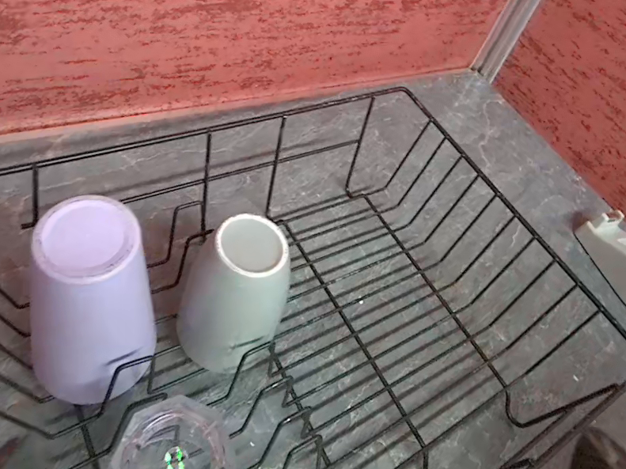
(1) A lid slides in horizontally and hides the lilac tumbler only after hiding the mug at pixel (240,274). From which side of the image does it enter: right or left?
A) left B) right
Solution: B
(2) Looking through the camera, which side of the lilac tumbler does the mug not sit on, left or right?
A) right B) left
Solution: B
